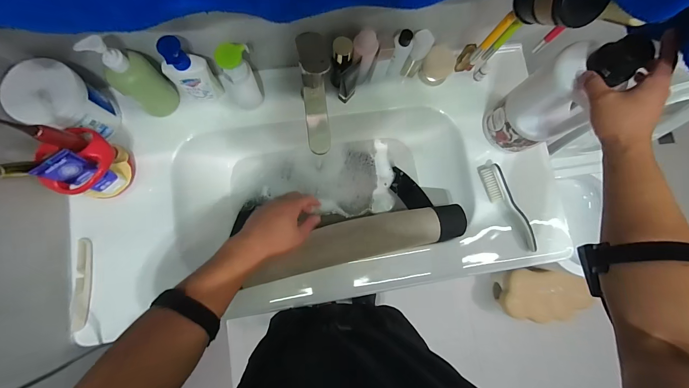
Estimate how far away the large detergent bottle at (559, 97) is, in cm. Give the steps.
Edge pixels: (498, 147), (643, 36)
True size ≈ 32.4 cm
Apparent size = √((643 − 498)² + (147 − 36)²) = 183 px
Focal length ≈ 300 px
Depth = focal length × true size ÷ apparent size = 300 × 32.4 ÷ 183 = 53.1 cm
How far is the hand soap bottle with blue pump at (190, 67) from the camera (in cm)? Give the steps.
Edge pixels: (160, 37), (216, 98)
True size ≈ 15.4 cm
Apparent size = √((216 − 160)² + (98 − 37)²) = 83 px
Depth = focal length × true size ÷ apparent size = 300 × 15.4 ÷ 83 = 55.7 cm
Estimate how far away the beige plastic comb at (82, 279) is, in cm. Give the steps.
Edge pixels: (87, 238), (77, 331)
True size ≈ 17.5 cm
Apparent size = √((87 − 77)² + (331 − 238)²) = 94 px
Depth = focal length × true size ÷ apparent size = 300 × 17.5 ÷ 94 = 55.9 cm
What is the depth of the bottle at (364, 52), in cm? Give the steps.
Edge pixels: (363, 28), (363, 82)
True size ≈ 10.7 cm
Apparent size = 82 − 28 = 54 px
Depth = focal length × true size ÷ apparent size = 300 × 10.7 ÷ 54 = 59.4 cm
